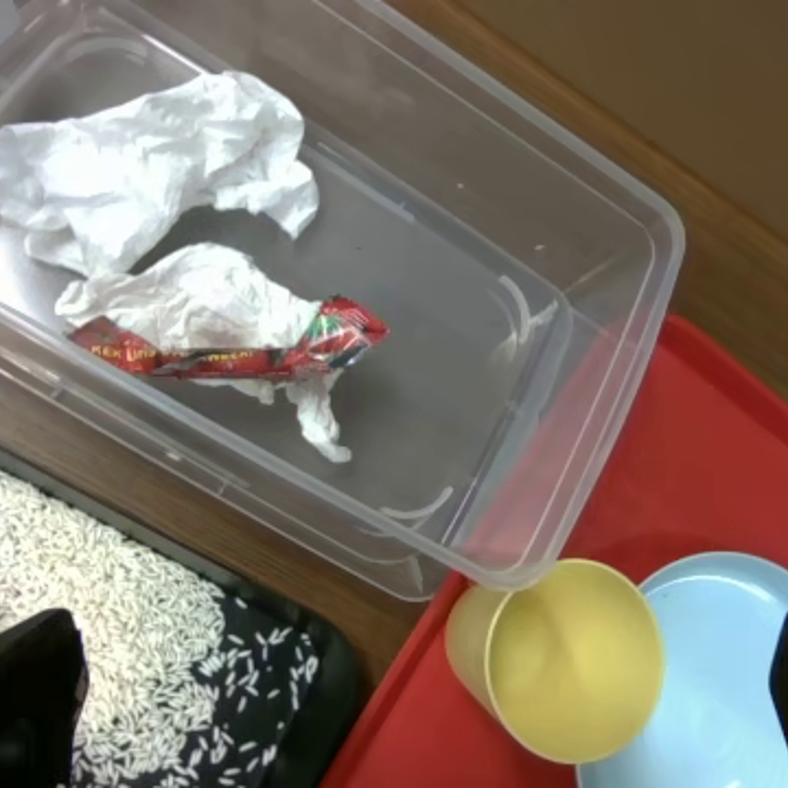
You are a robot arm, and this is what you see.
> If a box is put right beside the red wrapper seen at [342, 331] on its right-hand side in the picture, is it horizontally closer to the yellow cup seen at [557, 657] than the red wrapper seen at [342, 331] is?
yes
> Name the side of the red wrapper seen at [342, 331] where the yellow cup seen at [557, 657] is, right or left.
right
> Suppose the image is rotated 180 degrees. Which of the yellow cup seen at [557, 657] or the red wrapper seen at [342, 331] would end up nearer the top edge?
the yellow cup
